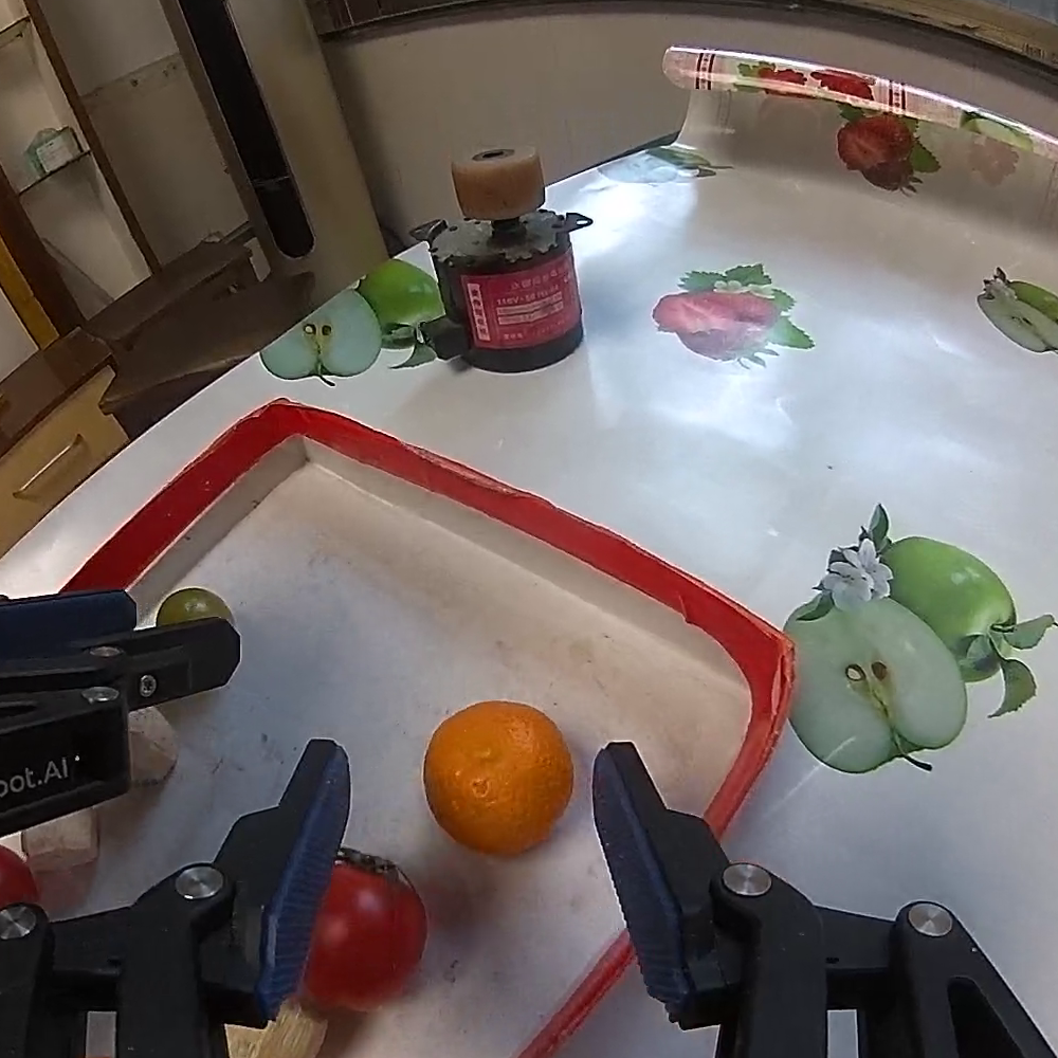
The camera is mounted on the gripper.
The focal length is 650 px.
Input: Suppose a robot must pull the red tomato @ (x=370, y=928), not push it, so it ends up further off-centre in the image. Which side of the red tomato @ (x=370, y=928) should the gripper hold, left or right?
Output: left
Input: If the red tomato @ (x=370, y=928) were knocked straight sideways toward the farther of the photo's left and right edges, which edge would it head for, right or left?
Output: right
